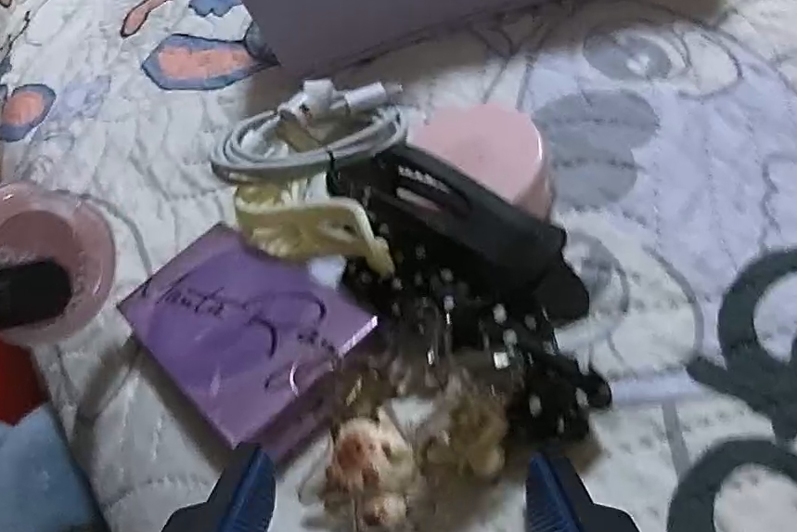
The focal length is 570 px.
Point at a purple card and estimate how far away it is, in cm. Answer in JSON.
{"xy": [237, 326], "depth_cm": 15.6}
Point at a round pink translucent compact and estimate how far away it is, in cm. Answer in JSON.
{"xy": [491, 141], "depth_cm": 17.3}
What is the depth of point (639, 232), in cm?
15.9
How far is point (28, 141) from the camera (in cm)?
33.1
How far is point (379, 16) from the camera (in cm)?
22.9
